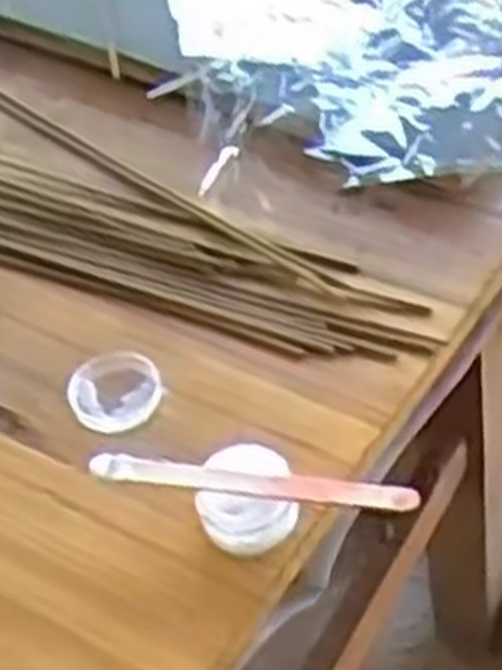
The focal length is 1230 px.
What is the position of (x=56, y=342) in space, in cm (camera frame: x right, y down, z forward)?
(-8.4, 0.4, 55.2)

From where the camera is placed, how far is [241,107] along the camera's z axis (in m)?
0.611

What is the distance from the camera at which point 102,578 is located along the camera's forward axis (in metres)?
0.465

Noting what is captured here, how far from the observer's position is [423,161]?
22.22 inches

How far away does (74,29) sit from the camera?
2.272 ft

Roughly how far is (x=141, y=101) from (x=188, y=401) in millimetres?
201

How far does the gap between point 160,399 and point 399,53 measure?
0.747 ft

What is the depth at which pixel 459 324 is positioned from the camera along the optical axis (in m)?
0.527

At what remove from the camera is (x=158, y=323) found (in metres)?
0.551

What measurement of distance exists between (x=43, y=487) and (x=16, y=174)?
0.201m

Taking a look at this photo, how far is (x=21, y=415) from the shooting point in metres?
0.524

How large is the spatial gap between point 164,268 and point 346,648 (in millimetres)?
244

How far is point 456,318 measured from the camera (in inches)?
20.75

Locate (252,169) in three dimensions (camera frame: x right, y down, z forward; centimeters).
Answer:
(0.1, -7.8, 59.1)

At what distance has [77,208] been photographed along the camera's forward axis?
612mm

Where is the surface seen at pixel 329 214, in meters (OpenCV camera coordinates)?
(0.037, -0.056, 0.582)
